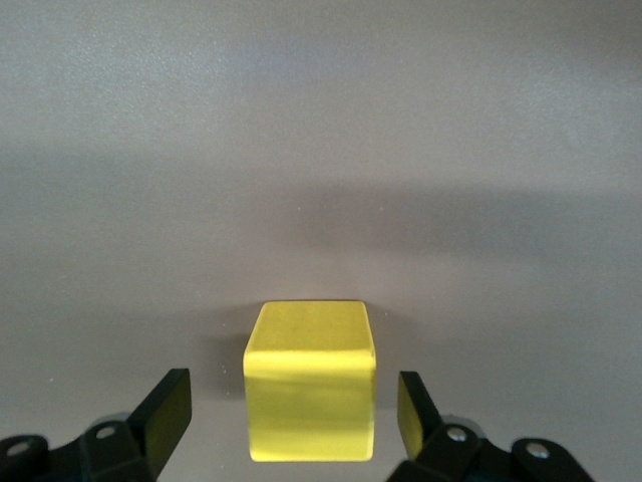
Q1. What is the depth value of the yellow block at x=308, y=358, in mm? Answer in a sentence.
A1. From where the picture was taken, the yellow block at x=308, y=358 is about 145 mm away.

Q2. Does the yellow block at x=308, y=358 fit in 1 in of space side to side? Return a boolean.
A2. False

